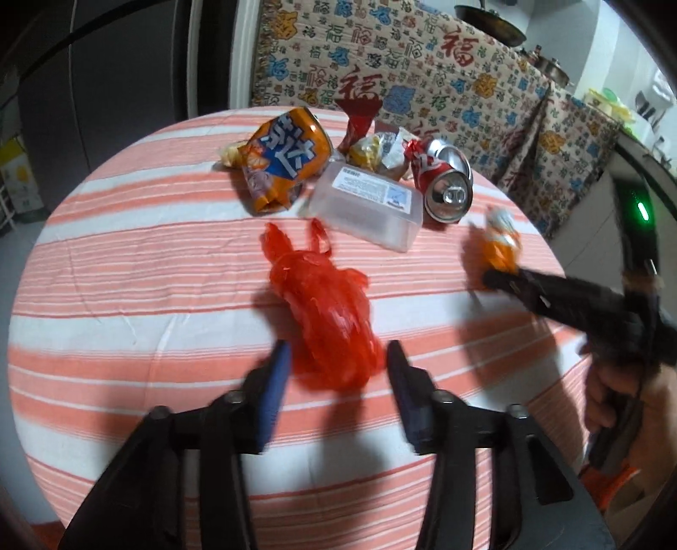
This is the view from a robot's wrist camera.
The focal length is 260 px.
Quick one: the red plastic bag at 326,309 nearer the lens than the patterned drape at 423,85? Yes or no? yes
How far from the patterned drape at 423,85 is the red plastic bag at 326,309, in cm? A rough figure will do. Estimated: 74 cm.
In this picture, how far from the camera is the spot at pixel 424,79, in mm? Its depth is about 518 mm.
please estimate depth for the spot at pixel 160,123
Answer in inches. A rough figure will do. The depth is 21 in.
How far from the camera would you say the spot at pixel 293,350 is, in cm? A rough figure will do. Maybe 14 cm.
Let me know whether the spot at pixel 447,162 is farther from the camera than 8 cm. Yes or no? yes
